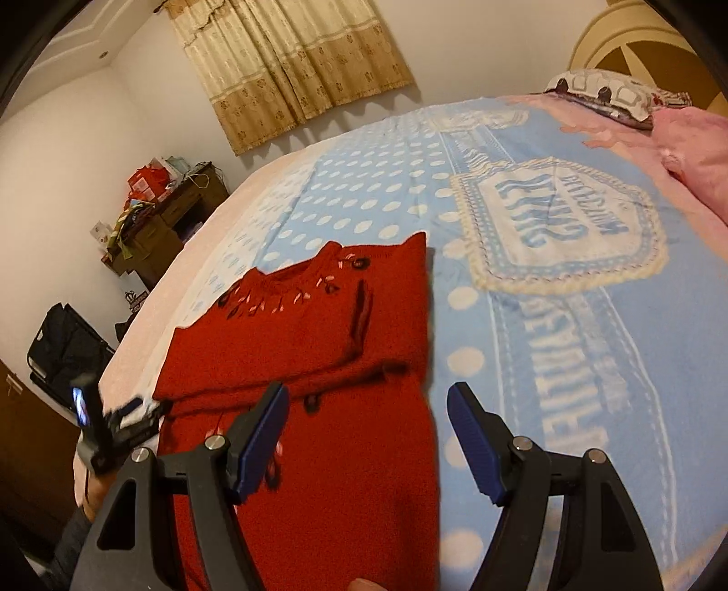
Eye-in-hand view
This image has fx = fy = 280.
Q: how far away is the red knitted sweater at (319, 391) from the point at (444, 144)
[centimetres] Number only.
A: 58.5
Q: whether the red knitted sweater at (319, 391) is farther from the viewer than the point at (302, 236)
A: nope
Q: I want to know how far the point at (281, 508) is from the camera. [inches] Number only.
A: 7.0
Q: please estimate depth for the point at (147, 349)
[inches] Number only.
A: 18.4
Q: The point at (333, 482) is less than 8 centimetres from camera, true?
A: nope
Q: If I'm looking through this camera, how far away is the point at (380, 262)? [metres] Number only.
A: 0.332
